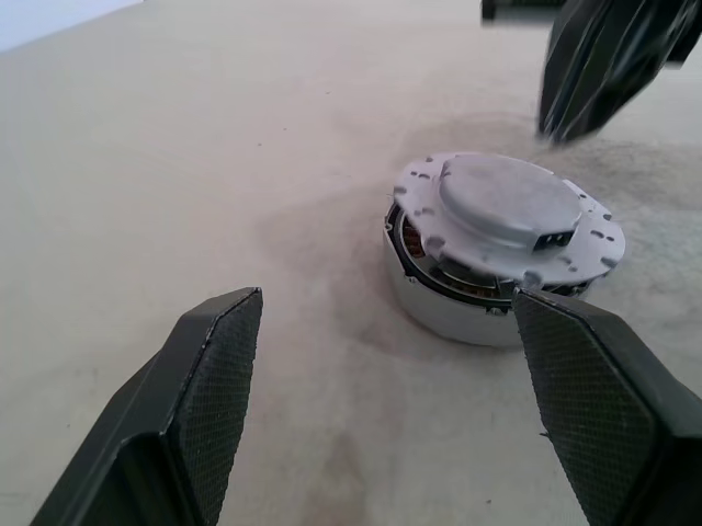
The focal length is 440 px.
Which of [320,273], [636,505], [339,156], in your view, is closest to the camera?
[636,505]

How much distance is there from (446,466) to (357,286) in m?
0.074

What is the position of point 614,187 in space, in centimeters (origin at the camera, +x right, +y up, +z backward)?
(13.6, 4.0, -22.1)

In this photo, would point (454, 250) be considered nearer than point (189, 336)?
No

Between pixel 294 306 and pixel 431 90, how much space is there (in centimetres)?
20.5

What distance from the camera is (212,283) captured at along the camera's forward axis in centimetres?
17.6

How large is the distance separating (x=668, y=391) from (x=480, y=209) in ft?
0.285

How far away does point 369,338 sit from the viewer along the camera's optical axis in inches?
6.12

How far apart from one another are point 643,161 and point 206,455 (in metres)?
0.264

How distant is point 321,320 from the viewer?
0.161 meters

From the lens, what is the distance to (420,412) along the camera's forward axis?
0.135 metres

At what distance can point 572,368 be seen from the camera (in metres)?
0.076

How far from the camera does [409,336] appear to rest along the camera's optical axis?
0.156 meters

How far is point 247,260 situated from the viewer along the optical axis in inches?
7.25

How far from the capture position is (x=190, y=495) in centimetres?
6.2

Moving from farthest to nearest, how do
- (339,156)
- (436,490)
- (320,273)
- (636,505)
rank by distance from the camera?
1. (339,156)
2. (320,273)
3. (436,490)
4. (636,505)

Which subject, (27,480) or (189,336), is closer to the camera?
(189,336)

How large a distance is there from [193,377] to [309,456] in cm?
7.4

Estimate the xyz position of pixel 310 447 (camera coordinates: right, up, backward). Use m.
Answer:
(-0.012, -0.054, -0.127)

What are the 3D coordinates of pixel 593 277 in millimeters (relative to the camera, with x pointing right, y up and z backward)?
(76, -4, -134)

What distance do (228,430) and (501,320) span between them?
0.308 ft

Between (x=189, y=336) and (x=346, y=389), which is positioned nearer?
(x=189, y=336)

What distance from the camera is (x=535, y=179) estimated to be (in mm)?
153
